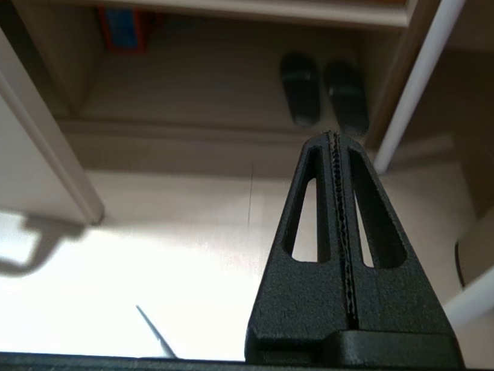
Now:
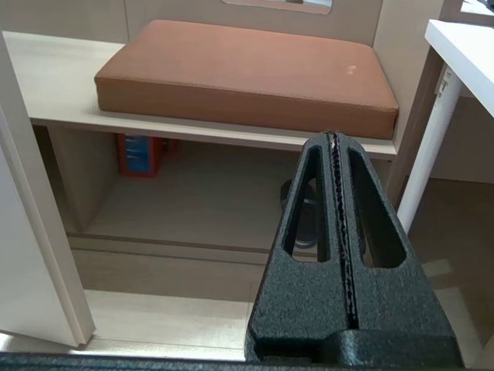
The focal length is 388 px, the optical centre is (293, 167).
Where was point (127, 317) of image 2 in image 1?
[134, 196]
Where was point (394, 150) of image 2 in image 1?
[406, 19]
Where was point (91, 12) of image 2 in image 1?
out of view
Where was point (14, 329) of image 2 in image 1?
[25, 208]
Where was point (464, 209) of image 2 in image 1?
[473, 83]
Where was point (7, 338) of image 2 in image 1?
[21, 220]
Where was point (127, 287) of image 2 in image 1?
[130, 169]
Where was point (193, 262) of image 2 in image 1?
[193, 142]
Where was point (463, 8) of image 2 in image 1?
out of view
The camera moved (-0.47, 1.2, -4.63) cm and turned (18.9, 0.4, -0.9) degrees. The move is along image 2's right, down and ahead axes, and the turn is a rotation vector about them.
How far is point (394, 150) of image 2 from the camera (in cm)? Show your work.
Match in image 1: (406, 19)
Lens distortion: small
Without the rotation = (406, 19) rotated by (-18.9, -0.4, 0.9) degrees = (397, 155)
Disparity in y = 155 - 150 = 5 px, too small to triangulate
Estimated depth ~ 88.1 cm
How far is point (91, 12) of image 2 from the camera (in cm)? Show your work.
Match in image 1: out of view, so can't triangulate
Estimated depth ~ 116.6 cm
